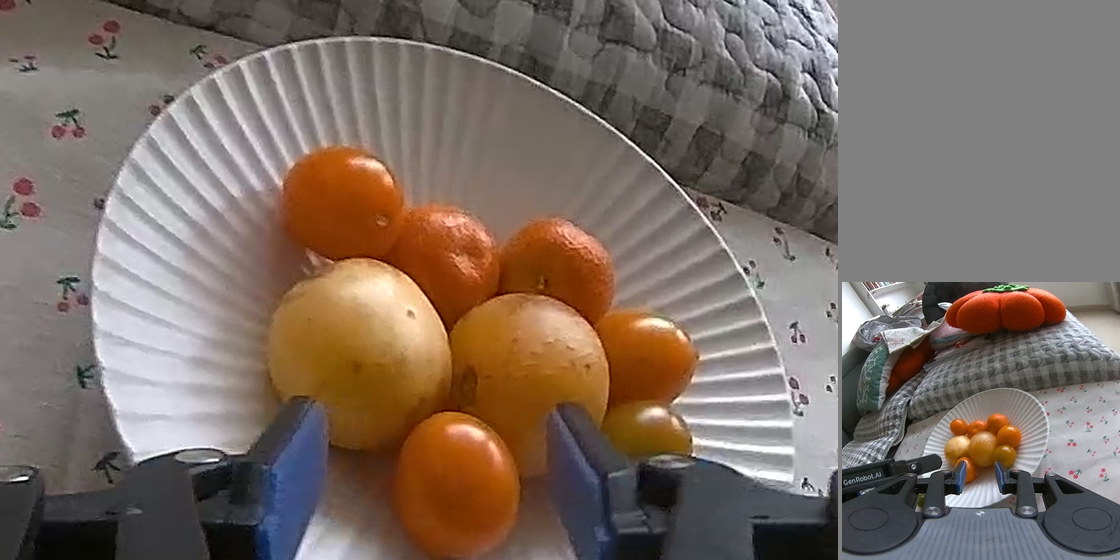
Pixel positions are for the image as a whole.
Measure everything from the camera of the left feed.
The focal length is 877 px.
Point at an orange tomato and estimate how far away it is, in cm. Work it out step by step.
Location: (455, 482)
Endpoints: (390, 486), (521, 486)
Size in the image = 521 − 390 = 131 px
Physical size ≈ 3.1 cm
Depth = focal length × physical size / size in the image = 877 × 3.1 / 131 = 20.8 cm
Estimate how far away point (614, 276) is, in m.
0.263
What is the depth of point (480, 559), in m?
0.211
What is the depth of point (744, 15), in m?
0.383
